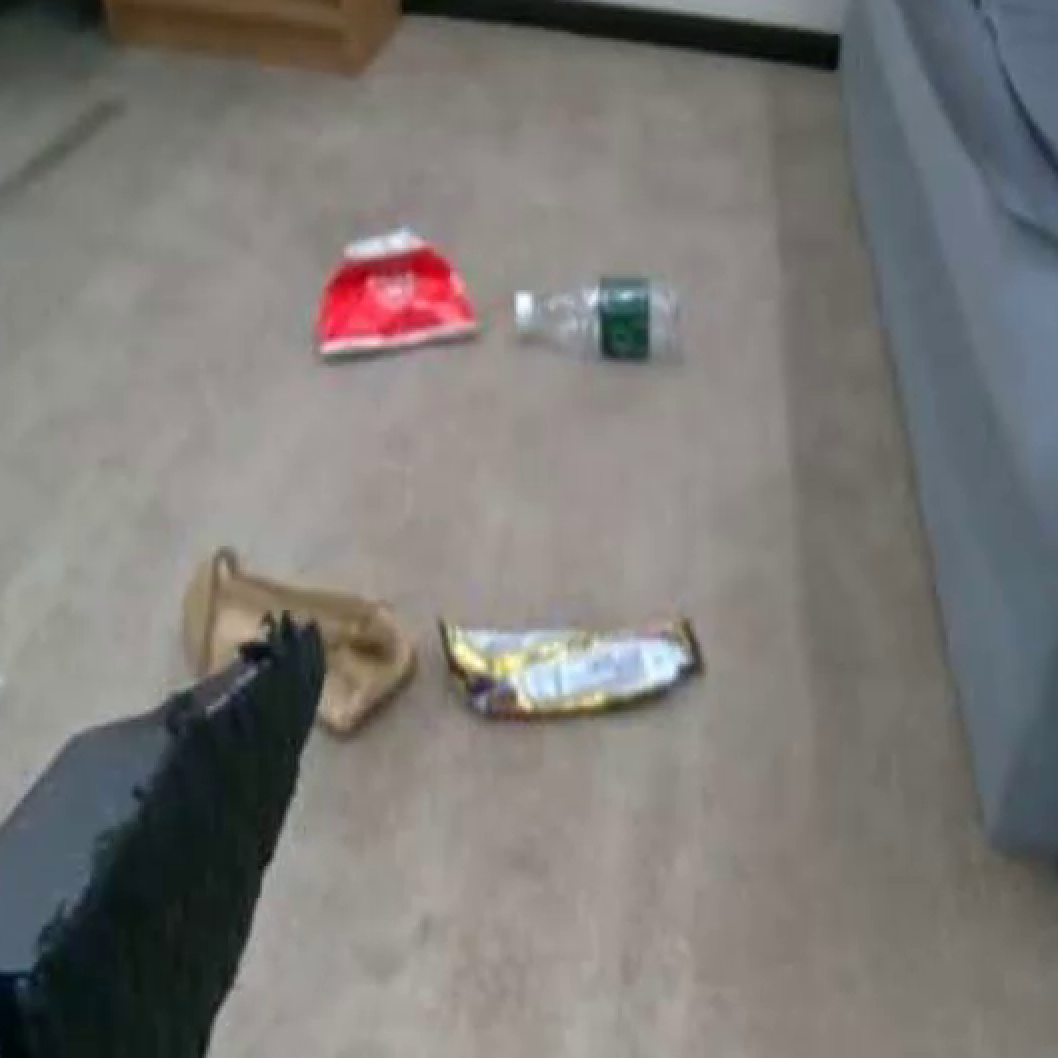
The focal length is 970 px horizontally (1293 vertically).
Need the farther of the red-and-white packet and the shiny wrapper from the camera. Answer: red-and-white packet
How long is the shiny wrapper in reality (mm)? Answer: 191
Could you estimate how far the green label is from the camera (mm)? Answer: 1044
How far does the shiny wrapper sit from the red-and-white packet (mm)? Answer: 464
